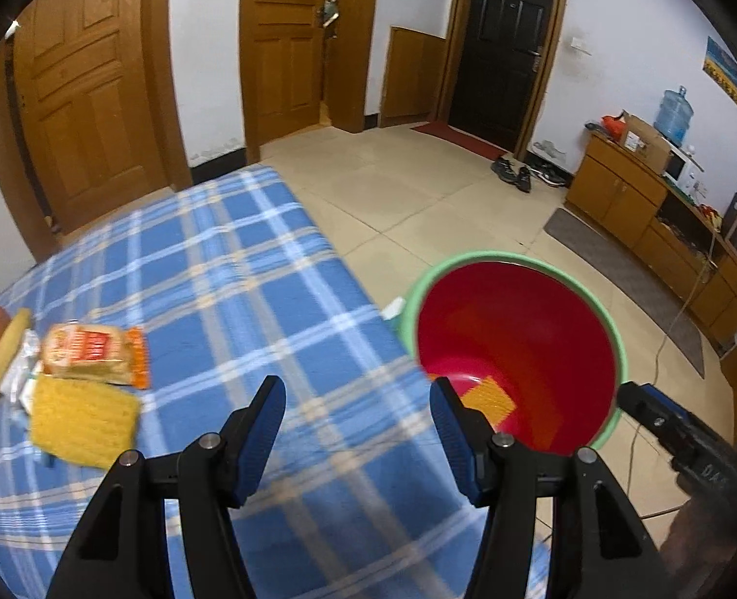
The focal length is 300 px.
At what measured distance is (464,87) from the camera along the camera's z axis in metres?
2.169

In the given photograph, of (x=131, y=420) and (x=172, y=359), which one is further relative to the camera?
(x=172, y=359)

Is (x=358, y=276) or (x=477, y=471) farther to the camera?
(x=358, y=276)

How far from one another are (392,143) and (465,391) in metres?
1.930

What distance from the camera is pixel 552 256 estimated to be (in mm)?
1245

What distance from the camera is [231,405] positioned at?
16.3 cm

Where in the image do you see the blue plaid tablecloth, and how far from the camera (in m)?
(248, 294), 0.218 m

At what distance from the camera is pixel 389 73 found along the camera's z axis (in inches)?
71.20

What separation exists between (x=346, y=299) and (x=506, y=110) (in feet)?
8.998

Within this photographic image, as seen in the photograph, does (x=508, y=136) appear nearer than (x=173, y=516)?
No

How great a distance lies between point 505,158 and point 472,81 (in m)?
0.848

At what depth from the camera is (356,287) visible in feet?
0.766

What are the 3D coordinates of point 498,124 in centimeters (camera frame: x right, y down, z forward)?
(117.2, -157.1, 215.8)

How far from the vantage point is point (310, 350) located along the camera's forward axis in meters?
0.194

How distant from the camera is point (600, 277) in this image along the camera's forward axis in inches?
47.44

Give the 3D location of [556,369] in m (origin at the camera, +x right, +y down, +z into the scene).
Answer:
(0.254, 0.092, 0.336)

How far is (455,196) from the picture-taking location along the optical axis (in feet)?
4.878

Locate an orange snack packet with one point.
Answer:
(93,353)

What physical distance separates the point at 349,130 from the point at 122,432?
238.5cm
